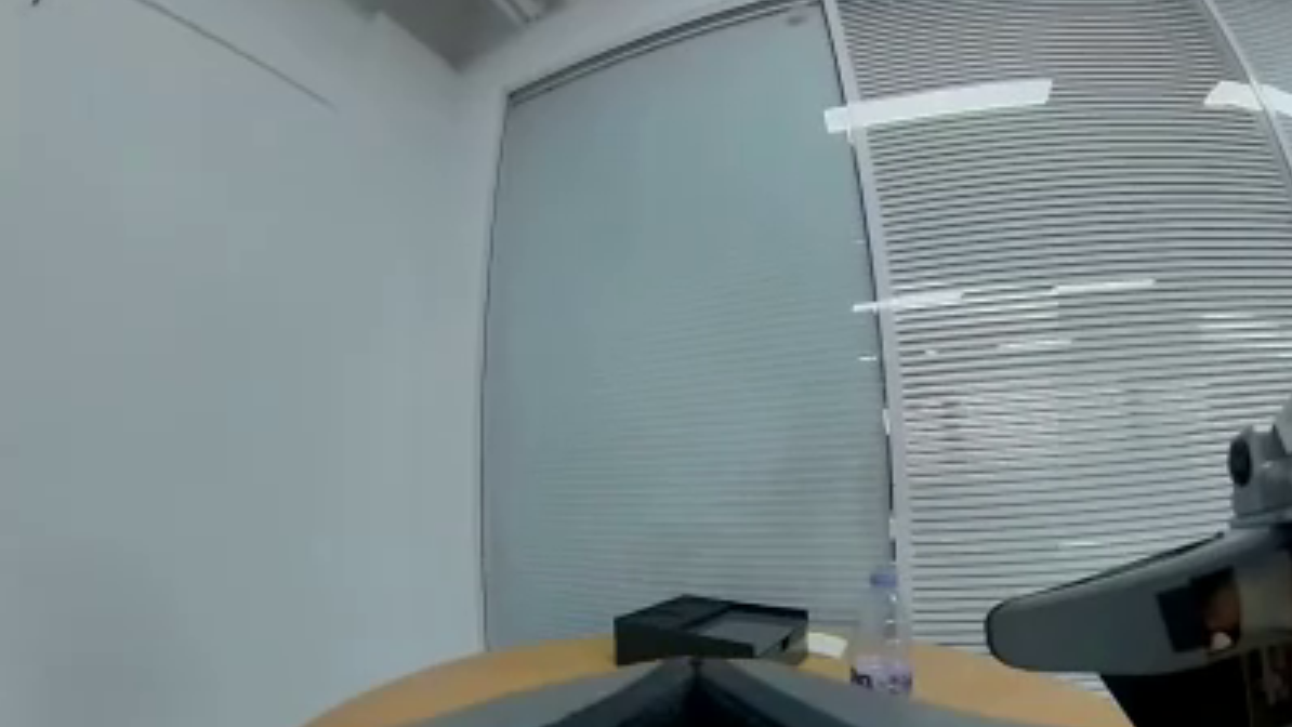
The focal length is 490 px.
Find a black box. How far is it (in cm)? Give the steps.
Position in the image: (663, 624)
Endpoints: (614, 630), (806, 626)
Size in the image = sqrt((806 - 614)^2 + (630 - 626)^2) = 192 px
Real size: about 31.1 cm
Distance from the camera = focal length * real size / size in the image = 490 * 31.1 / 192 = 79.4 cm
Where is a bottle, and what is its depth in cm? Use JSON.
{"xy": [878, 660], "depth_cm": 49.1}
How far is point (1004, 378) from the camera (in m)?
0.886
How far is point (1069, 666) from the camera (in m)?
0.126
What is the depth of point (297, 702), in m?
0.888
